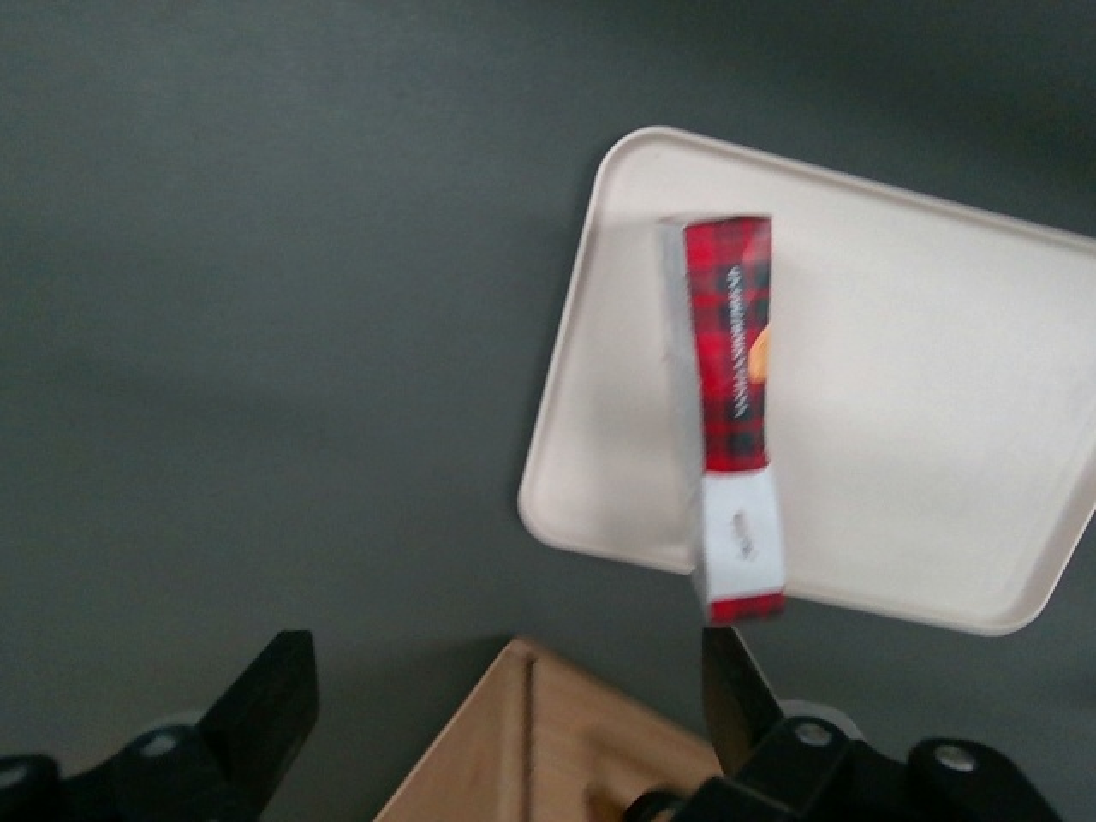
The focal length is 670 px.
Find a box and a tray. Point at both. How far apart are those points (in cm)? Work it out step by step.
Box: at (732, 411), depth ≈ 30.6 cm
Tray: at (958, 394), depth ≈ 42.5 cm
Offset across the image ≈ 17.9 cm
Depth offset = 42.5 - 30.6 = 11.9 cm
Distance = √(offset across the image² + depth offset²) = √(17.9² + 11.9²) = 21.5 cm
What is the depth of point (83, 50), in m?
0.362
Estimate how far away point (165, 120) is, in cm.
37.2
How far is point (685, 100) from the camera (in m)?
0.373
